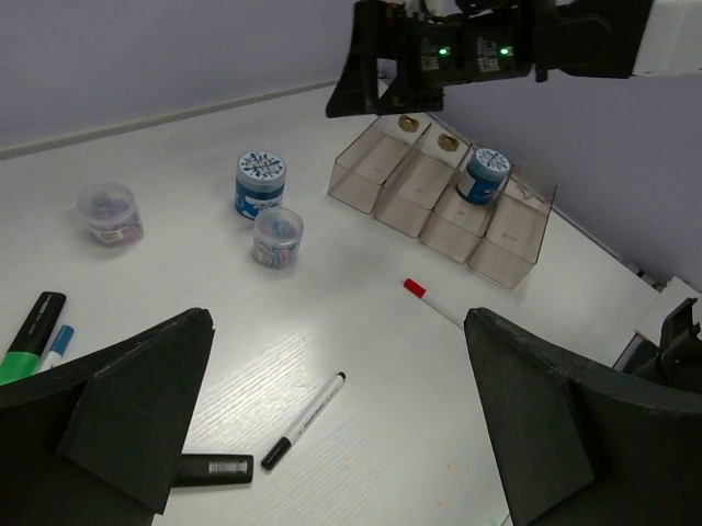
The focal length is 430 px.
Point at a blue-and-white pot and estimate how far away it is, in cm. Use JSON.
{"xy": [483, 174], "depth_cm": 67.7}
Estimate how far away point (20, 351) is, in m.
0.388
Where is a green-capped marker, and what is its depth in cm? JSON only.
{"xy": [31, 336], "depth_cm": 39.9}
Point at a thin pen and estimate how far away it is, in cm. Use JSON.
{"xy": [305, 421], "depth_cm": 41.8}
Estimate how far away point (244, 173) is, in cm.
53.2
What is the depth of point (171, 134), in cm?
64.9
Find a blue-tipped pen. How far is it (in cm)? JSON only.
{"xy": [58, 343], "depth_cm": 40.7}
